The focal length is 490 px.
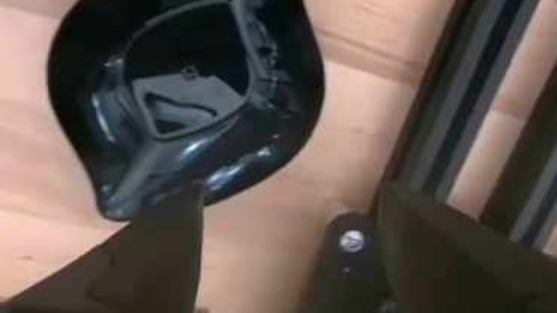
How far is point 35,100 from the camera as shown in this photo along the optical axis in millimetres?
172

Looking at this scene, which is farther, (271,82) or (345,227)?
(345,227)

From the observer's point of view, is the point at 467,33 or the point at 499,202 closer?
the point at 467,33

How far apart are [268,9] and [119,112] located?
0.06 meters

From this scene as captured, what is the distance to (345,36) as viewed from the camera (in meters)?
0.18

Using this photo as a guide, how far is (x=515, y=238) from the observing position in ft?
0.68

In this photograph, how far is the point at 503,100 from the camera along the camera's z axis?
203 mm

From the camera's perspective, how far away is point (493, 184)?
0.715ft

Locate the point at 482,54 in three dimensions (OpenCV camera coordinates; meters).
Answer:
(0.073, -0.037, 0.178)

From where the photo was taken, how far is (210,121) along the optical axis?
0.16 metres

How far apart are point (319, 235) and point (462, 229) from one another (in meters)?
0.13

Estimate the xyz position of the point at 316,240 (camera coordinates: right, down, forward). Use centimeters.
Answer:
(1.6, 3.6, 21.5)

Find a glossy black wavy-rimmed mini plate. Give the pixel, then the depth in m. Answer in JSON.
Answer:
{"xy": [185, 71], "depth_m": 0.155}

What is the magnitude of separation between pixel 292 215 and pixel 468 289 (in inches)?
5.31

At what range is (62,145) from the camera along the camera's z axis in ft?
0.59

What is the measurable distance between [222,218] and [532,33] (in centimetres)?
14.4

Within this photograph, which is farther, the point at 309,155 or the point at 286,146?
the point at 309,155

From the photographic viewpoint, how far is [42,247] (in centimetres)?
19.5
